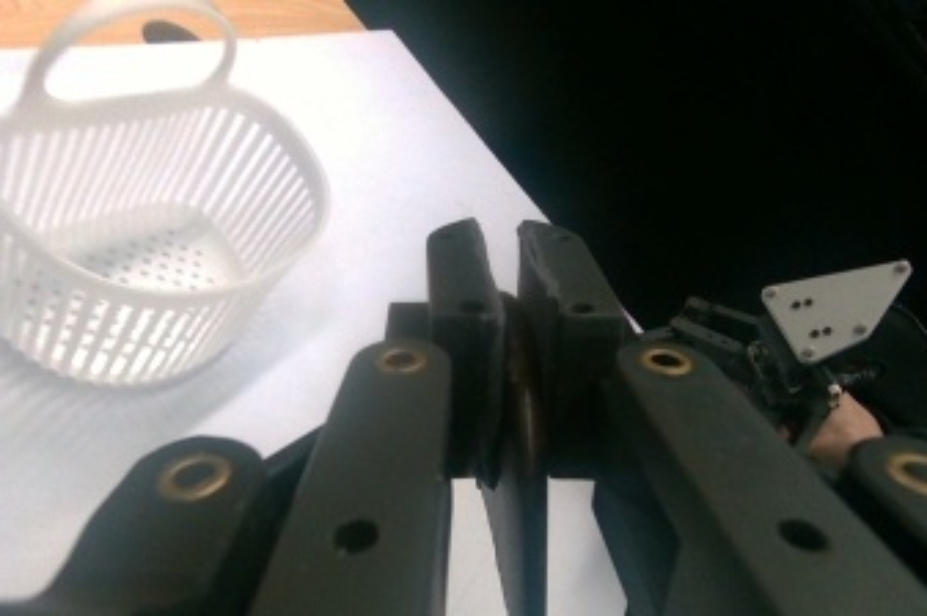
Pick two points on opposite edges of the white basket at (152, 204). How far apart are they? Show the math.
Actual span ≈ 14.5 cm
Edges: (16, 345), (228, 80)
Span in pixels = √((228 - 16)² + (345 - 80)²) = 339 px
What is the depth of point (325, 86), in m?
0.495
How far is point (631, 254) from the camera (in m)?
1.154
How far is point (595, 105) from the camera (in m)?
1.011
